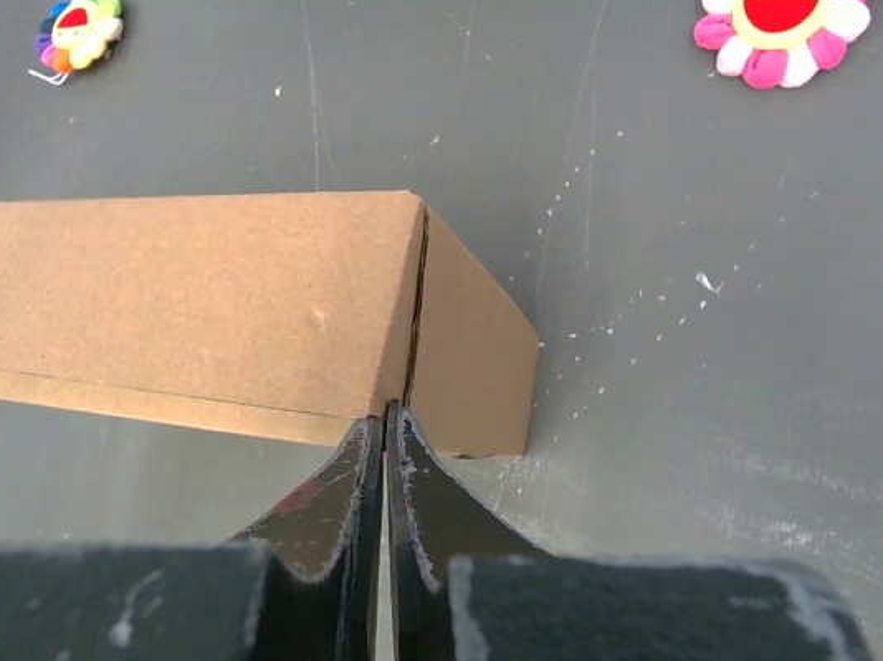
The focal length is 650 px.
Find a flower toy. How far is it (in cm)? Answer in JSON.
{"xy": [81, 28], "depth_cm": 44.4}
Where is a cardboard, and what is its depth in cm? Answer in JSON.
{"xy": [247, 314], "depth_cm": 16.1}
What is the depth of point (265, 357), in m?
0.155
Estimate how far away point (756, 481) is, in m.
0.283
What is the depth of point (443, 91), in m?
0.365
